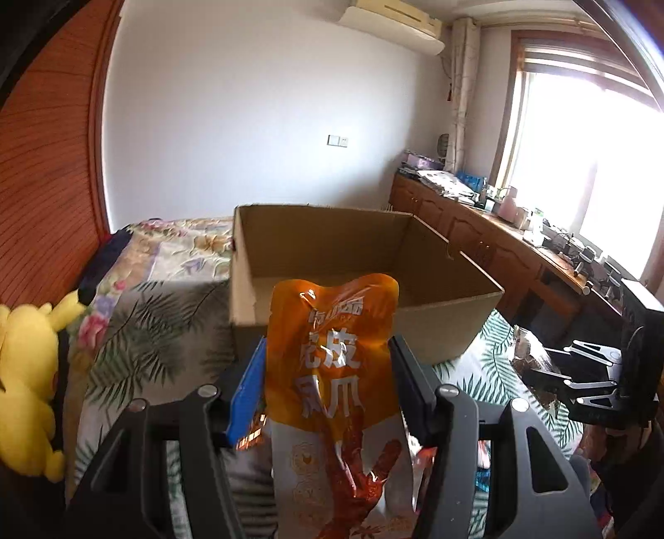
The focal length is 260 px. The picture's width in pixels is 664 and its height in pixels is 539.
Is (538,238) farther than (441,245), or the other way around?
(538,238)

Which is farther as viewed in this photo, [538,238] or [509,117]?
[509,117]

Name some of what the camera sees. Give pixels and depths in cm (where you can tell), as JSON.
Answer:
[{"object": "yellow plush toy", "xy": [29, 386]}, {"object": "open cardboard box", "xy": [436, 319], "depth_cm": 22.9}, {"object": "wooden cabinet", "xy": [498, 249], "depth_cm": 122.9}, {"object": "orange snack pouch", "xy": [332, 357], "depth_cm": 10.6}]

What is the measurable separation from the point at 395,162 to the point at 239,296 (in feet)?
7.40

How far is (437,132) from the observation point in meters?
2.00

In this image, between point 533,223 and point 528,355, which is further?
point 533,223

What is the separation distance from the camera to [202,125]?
145.3 cm

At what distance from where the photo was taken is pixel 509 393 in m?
0.27

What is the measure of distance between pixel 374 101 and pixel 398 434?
2.23 metres

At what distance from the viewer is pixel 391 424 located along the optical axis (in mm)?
89

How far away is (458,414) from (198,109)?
80.74 inches

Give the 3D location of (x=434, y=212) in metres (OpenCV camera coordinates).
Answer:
(0.769, -0.470, 1.740)

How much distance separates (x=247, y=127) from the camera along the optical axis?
1.58 m

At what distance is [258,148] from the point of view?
170.4 centimetres

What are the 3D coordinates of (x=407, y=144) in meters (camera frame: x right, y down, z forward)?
(0.696, -1.181, 2.018)

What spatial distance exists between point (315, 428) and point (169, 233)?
1165 millimetres

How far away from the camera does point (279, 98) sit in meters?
1.52

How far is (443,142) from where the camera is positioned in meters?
1.97
